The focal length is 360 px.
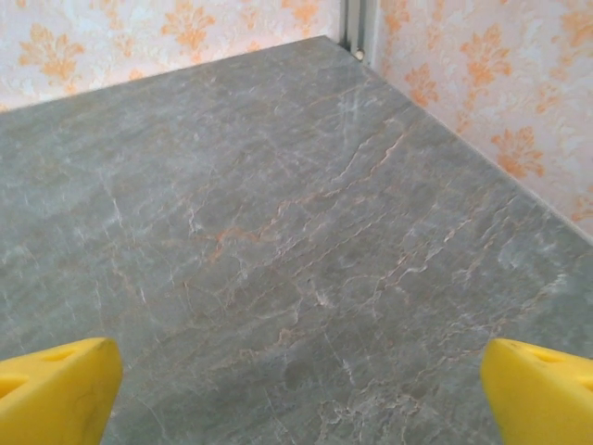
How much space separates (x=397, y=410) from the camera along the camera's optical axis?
167mm

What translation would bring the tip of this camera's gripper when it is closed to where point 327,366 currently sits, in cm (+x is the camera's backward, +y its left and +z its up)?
(-8.9, -1.3, -3.9)

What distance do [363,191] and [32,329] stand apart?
0.223 metres

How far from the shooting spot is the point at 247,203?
0.262 meters

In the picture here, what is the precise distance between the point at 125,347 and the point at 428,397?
158 millimetres

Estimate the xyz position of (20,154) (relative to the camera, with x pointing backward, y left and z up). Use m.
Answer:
(-0.316, 0.246, 0.057)

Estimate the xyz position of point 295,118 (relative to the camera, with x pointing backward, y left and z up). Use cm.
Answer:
(-33.2, 0.5, 9.3)

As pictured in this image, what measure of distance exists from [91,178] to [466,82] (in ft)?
1.161

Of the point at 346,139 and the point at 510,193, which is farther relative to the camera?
the point at 346,139

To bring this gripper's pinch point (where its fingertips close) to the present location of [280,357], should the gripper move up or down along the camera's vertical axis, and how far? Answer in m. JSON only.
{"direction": "down", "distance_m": 0.036}

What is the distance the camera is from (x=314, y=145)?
30.4cm

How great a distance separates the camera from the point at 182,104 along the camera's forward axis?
35.9 centimetres

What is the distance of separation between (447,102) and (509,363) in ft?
1.178

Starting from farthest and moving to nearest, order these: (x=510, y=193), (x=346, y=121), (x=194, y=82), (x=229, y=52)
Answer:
1. (x=229, y=52)
2. (x=194, y=82)
3. (x=346, y=121)
4. (x=510, y=193)

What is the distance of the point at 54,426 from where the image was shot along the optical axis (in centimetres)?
7.1

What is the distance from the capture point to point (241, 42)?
0.434m

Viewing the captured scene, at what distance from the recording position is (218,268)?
0.225 m

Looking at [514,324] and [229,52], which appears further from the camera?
[229,52]

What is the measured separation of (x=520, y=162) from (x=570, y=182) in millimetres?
48

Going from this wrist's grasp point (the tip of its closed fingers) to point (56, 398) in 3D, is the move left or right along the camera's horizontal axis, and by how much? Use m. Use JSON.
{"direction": "left", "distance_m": 0.049}

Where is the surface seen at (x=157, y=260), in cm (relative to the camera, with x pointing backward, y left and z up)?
(-23.1, 9.1, -2.7)

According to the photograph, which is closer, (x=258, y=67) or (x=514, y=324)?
(x=514, y=324)

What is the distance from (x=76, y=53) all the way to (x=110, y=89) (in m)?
0.045

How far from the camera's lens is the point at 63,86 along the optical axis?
0.385 m

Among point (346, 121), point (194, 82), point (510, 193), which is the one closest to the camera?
point (510, 193)

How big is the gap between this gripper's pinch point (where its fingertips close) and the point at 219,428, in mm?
102

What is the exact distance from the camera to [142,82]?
1.291ft
